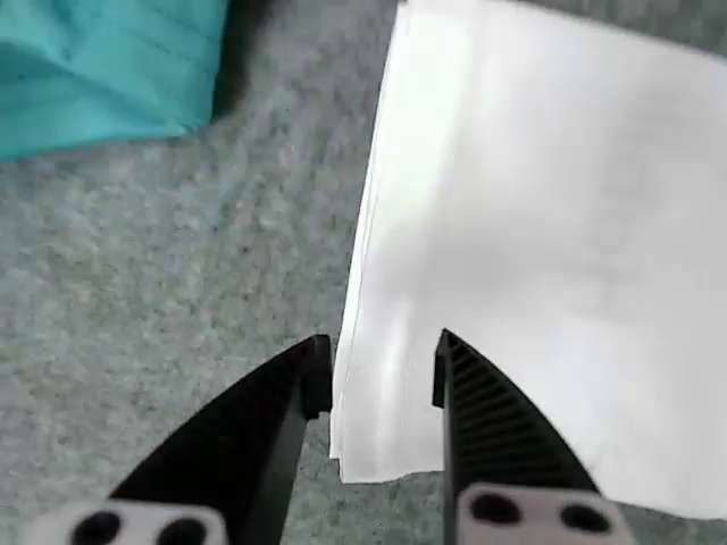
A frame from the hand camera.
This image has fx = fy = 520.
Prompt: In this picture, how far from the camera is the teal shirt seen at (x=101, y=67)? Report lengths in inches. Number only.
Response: 4.4

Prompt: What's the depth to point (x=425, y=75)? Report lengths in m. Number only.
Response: 0.138

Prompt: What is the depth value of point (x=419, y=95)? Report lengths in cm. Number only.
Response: 14.0

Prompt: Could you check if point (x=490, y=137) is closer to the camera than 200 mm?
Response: Yes

